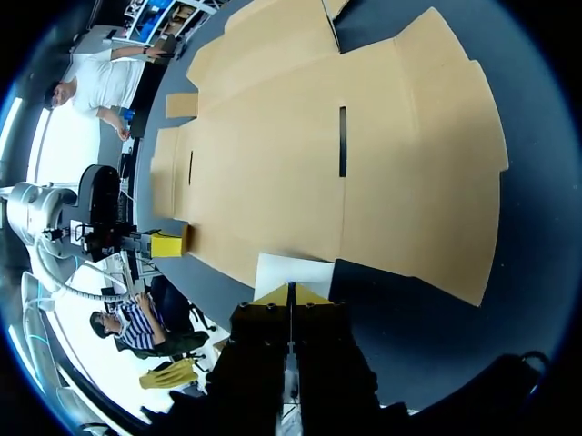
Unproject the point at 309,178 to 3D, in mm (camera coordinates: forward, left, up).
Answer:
(112, -10, 24)

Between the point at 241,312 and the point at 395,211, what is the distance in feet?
0.284

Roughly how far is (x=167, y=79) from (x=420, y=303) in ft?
2.430

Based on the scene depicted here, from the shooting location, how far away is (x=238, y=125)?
152mm

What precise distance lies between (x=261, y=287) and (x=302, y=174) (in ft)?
0.266

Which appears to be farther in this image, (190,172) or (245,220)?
(190,172)

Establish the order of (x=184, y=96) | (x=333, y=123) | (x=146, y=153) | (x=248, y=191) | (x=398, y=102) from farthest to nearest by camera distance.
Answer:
1. (x=146, y=153)
2. (x=184, y=96)
3. (x=248, y=191)
4. (x=333, y=123)
5. (x=398, y=102)

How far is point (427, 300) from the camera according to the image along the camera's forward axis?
0.240ft

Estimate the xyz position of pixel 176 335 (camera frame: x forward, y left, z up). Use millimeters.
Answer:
(1057, 887, -895)

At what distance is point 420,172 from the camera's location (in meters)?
0.076

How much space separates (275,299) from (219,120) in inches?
7.02

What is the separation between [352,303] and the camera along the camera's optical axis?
0.098m

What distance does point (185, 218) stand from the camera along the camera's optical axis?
0.217 meters

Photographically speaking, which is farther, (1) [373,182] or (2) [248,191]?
(2) [248,191]

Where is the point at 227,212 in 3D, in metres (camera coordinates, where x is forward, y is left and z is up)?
(0.160, 0.057, 0.005)

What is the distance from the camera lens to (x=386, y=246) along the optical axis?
0.287ft

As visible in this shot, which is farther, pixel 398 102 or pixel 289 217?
pixel 289 217

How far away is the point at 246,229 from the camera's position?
0.476 ft

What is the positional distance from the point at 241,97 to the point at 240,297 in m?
0.185

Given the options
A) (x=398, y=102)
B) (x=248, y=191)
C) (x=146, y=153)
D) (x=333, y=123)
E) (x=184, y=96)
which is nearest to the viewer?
(x=398, y=102)

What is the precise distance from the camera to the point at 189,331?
45.33 inches

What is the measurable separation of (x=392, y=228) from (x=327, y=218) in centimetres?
3.6

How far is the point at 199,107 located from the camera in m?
0.203
